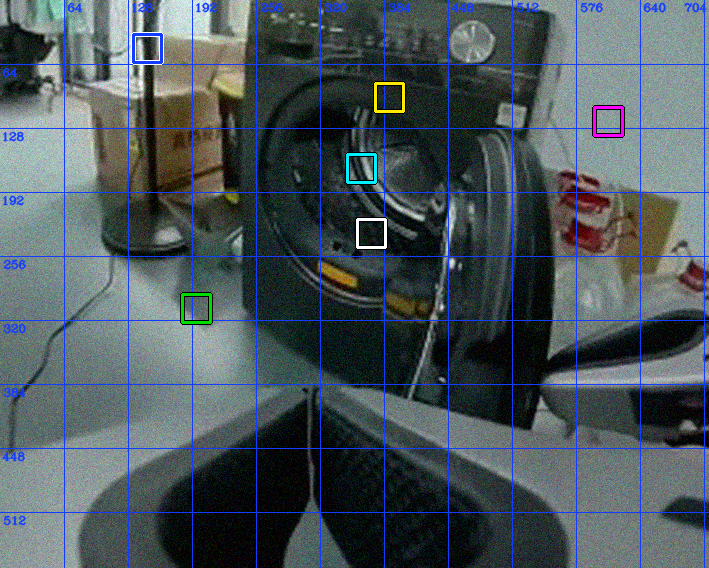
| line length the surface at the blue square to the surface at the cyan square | 83 cm |
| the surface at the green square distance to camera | 115 cm |
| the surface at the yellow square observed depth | 62 cm |
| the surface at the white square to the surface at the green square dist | 59 cm |
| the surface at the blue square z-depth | 103 cm |
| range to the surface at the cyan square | 122 cm |
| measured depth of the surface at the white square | 123 cm |
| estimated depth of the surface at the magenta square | 106 cm |
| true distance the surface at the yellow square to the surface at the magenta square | 88 cm |
